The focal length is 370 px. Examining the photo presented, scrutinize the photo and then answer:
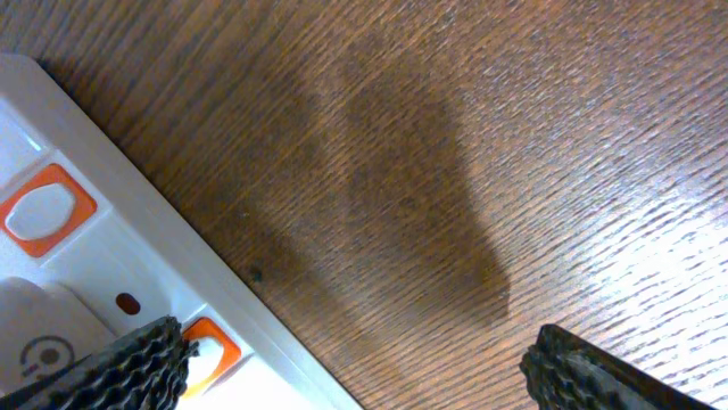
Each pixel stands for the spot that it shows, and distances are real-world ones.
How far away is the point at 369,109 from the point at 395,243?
0.038 m

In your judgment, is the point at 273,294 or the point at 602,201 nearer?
the point at 602,201

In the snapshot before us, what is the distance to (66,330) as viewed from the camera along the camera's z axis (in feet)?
0.277

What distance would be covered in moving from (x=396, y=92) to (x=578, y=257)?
0.066 metres

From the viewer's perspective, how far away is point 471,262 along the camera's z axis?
104 mm

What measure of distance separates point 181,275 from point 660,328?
0.132 metres

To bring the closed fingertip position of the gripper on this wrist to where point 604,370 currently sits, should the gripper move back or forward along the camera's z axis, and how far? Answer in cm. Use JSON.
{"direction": "back", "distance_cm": 2.7}

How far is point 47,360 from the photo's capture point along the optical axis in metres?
0.078

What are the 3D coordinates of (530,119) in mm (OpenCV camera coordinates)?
(42, -21, 90)

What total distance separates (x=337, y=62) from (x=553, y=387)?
9.4 cm

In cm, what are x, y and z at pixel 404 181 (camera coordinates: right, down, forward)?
(1.2, -0.6, 10.0)

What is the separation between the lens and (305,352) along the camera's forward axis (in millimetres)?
118

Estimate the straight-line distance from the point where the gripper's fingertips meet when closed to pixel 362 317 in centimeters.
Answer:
2.0

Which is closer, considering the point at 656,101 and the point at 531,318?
the point at 656,101

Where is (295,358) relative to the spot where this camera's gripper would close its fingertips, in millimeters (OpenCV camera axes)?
(-20, 13, 18)

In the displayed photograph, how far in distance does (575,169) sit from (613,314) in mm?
44

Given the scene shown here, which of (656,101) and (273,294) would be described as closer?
(656,101)

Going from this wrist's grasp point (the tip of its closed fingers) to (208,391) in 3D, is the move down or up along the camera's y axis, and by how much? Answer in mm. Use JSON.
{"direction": "down", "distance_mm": 17}

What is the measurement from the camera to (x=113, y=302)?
3.80 inches

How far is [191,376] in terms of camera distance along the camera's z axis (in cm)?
10.0

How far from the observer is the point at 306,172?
10.3 centimetres

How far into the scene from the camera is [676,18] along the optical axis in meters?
0.079

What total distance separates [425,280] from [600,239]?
4.7 centimetres

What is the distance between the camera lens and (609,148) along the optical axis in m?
0.089

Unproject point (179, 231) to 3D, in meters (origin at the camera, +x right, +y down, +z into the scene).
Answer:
(-0.052, 0.008, 0.106)
